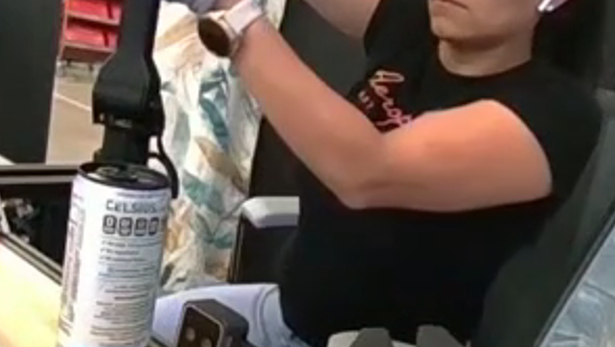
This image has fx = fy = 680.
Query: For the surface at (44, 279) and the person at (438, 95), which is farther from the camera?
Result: the person at (438, 95)
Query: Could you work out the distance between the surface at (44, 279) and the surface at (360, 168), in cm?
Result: 30.3 cm
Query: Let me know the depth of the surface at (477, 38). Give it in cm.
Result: 71.1 cm
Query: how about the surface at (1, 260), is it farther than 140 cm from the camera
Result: no
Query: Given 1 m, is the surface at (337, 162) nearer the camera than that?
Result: yes
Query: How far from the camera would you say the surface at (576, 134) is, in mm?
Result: 681 mm
